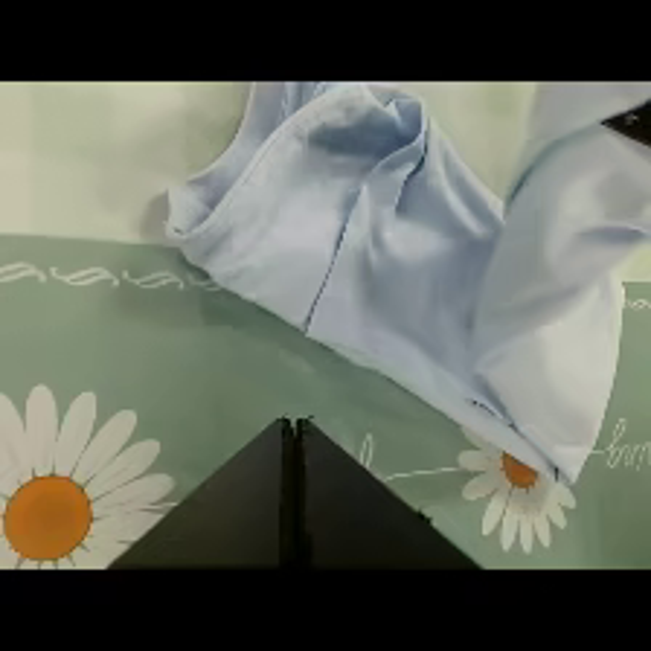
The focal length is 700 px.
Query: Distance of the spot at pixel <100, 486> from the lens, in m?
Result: approx. 0.330 m
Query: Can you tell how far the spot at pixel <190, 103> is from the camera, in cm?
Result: approx. 38.4 cm
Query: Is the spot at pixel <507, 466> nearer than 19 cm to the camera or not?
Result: no
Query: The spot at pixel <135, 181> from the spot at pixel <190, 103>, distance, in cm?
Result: approx. 5.9 cm
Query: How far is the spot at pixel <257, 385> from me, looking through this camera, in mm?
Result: approx. 383 mm
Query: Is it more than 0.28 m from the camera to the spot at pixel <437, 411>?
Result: yes
